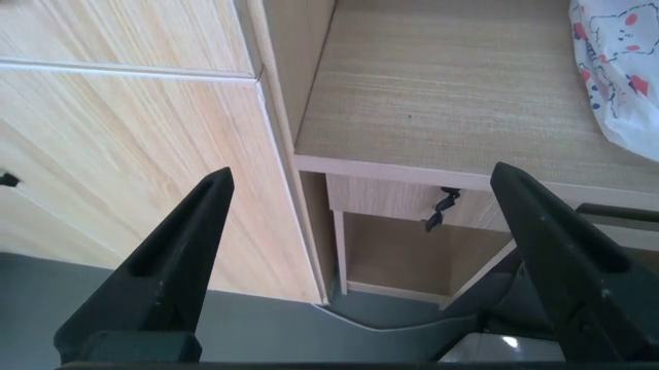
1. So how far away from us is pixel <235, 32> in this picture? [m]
0.222 m.
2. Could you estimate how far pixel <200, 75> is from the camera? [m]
0.258 m.
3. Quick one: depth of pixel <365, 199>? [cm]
43.6 cm.
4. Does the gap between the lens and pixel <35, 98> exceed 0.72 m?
No.
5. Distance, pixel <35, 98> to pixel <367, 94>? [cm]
32.3 cm.
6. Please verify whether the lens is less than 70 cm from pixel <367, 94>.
Yes.
